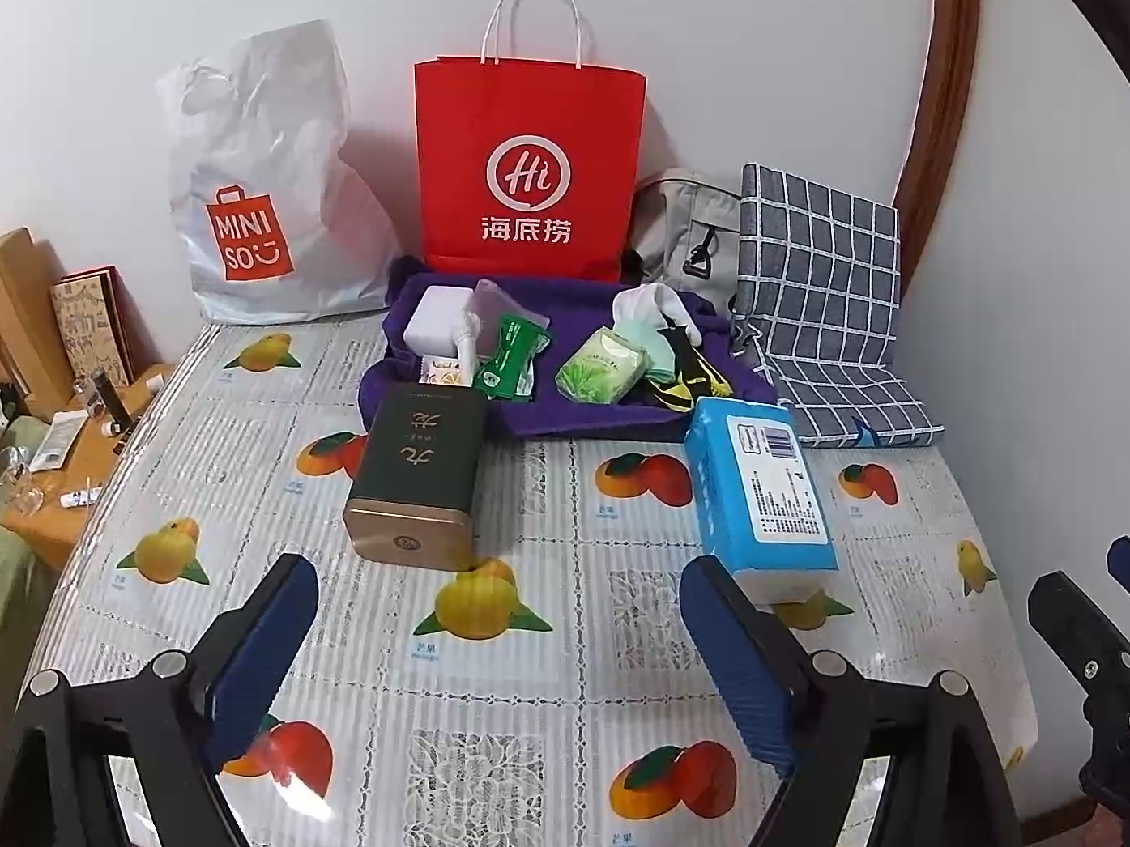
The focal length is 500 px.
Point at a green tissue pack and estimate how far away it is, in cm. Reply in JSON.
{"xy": [601, 369], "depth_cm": 43.1}
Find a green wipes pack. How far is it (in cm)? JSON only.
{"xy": [512, 357], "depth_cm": 47.1}
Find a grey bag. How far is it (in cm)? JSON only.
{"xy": [690, 231], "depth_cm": 51.8}
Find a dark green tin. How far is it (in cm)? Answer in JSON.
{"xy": [419, 478], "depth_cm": 30.9}
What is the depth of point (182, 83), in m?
0.304
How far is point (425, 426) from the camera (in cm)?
34.0
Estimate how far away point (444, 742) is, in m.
0.249
